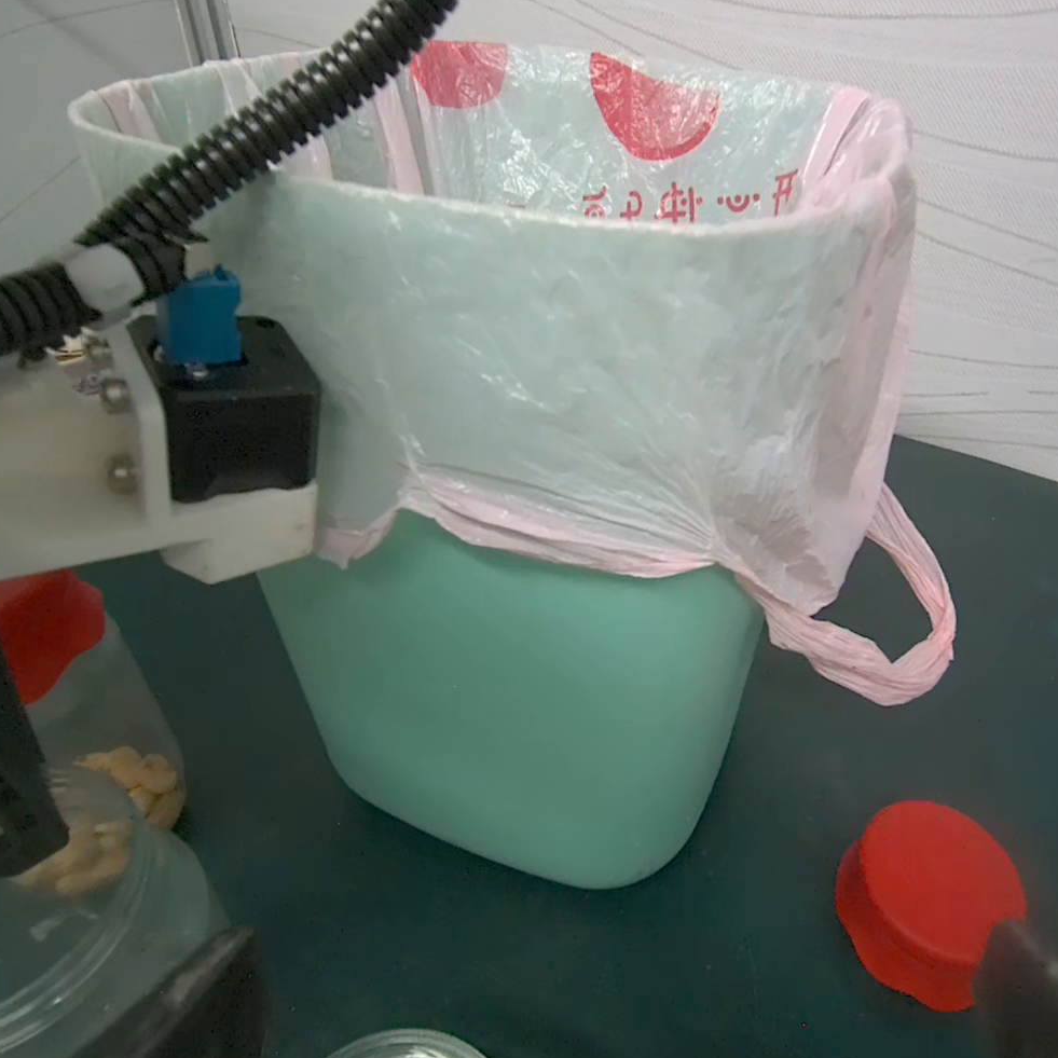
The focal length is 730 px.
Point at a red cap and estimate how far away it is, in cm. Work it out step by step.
Location: (924, 884)
Edge pixels: (879, 980), (972, 820)
Span in pixels = sqrt((972 - 879)^2 + (980 - 820)^2) = 185 px
Actual span ≈ 7.2 cm
Depth = focal length * actual span / span in pixels = 730 * 7.2 / 185 = 28.4 cm
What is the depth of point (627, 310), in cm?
14.3
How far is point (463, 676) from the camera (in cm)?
24.2
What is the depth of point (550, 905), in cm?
30.9
